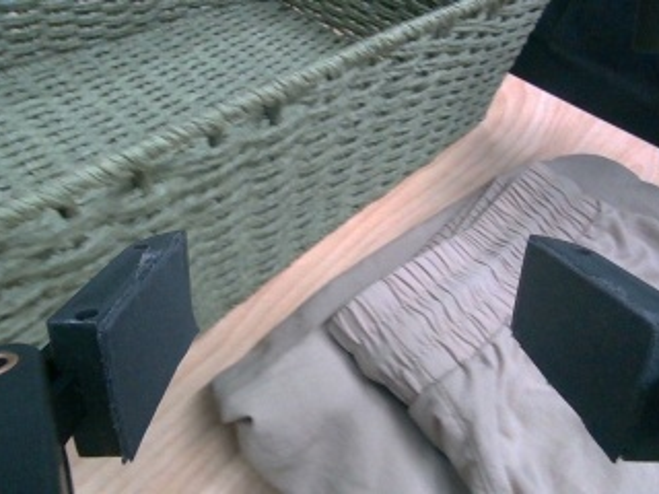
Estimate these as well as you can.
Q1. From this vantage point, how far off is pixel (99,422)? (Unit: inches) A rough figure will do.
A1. About 3 inches

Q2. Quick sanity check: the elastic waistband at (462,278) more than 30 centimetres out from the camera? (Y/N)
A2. N

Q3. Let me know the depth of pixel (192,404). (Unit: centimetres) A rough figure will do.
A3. About 19 centimetres

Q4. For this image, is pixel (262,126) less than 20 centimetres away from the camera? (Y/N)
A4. Y

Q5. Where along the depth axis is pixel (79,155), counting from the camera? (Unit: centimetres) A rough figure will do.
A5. About 27 centimetres

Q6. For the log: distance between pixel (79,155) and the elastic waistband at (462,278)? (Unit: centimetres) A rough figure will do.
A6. About 23 centimetres

